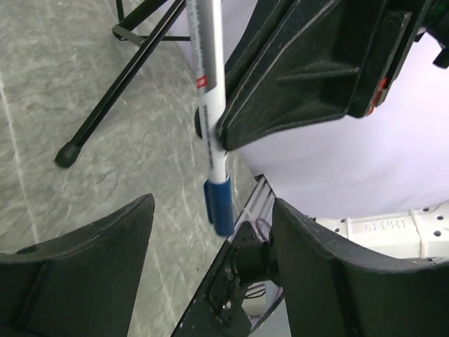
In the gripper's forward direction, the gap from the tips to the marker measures 6 millimeters.
